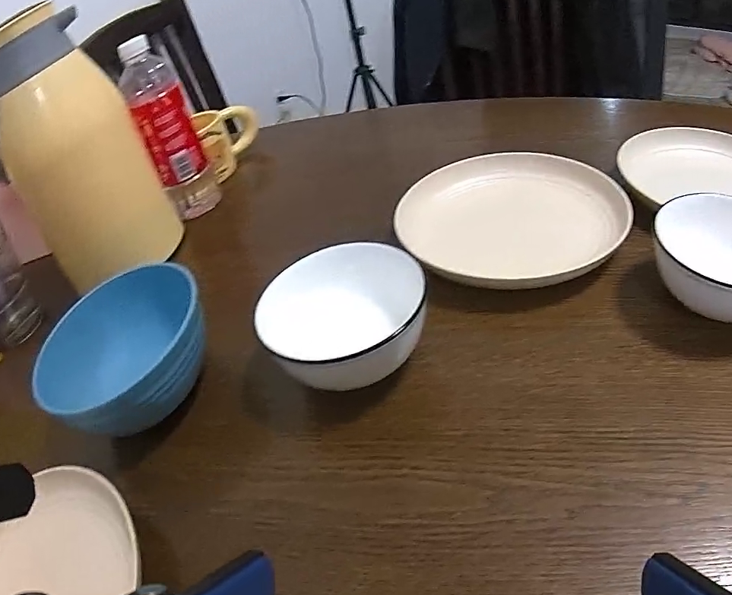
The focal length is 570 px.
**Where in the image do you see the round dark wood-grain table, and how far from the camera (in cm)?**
(x=534, y=483), 30 centimetres

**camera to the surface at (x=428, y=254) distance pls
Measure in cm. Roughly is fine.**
It's about 46 centimetres away.

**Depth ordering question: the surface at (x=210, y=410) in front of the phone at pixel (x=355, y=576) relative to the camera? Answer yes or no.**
The camera can't see the phone from here.

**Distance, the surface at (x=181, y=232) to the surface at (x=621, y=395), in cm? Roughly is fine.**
approx 47 centimetres

